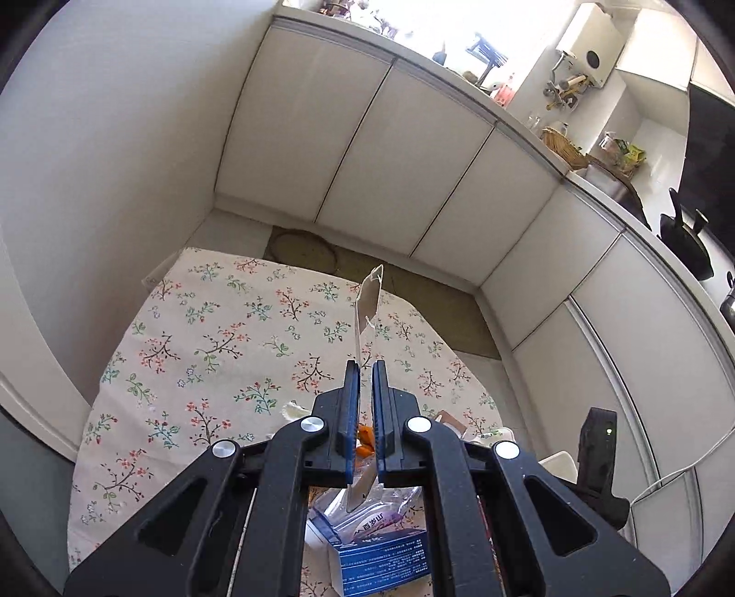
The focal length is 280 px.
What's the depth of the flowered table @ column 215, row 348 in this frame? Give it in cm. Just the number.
31.5

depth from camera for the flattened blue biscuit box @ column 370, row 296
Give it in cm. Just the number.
13.2

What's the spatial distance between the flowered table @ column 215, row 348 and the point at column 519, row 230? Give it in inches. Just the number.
46.4

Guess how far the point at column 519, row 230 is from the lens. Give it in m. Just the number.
1.061

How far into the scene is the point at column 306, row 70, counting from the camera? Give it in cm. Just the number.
61.6

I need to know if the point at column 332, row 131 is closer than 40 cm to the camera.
No

